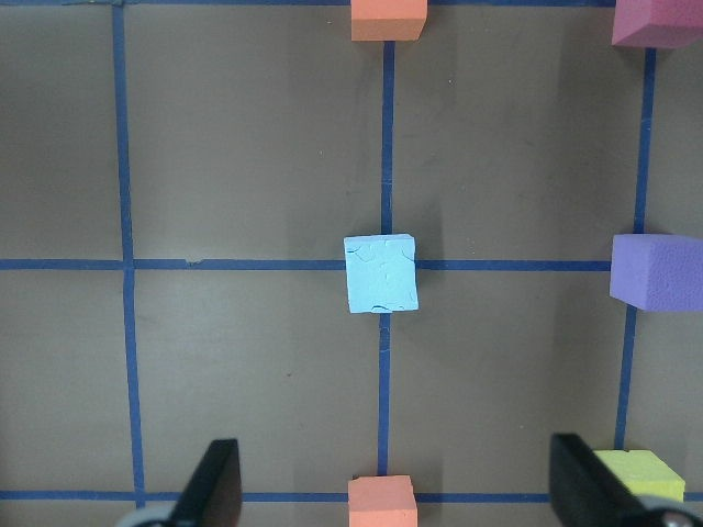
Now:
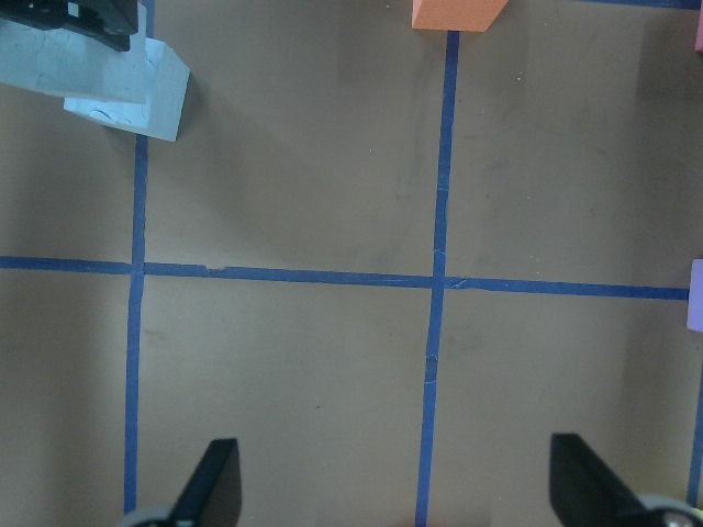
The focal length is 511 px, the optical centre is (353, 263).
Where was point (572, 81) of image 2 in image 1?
[499, 80]
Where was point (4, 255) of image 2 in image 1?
[16, 258]
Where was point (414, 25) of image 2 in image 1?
[353, 38]
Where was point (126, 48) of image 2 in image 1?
moved
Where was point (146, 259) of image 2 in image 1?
[135, 256]
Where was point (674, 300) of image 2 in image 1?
[598, 271]
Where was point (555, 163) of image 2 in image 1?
[486, 155]
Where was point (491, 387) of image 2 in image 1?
[437, 352]
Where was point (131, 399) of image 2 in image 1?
[131, 374]
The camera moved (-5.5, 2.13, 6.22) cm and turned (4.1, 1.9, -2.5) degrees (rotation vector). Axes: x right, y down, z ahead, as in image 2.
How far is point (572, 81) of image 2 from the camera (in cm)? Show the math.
Same point in image 1: (499, 80)
Lens distortion: small
Corrected for the turn = (499, 80) rotated by (-4.1, -1.9, 2.5) degrees = (485, 128)
Disparity in x = 485 - 572 = -87 px
Pixels from centre = 485 - 353 = 132 px
Depth = (focal length * move right - pixels from centre * move ahead) / disparity = (511 * (-5.5) - 132 * 6.22) / (-87) = (-2810.5 - 821.04) / (-87) = -3631.54 / (-87) = 41.7 cm
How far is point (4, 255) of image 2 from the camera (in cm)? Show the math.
Same point in image 1: (16, 258)
Lens distortion: small
Corrected for the turn = (16, 258) rotated by (-4.1, -1.9, 2.5) degrees = (-9, 279)
Disparity in y = 279 - 255 = 24 px
Pixels from centre = 279 - 263 = 16 px
Depth = (focal length * move down - pixels from centre * move ahead) / disparity = (511 * 2.13 - 16 * 6.22) / 24 = (1088.43 - 99.52) / 24 = 988.91 / 24 = 41.2 cm
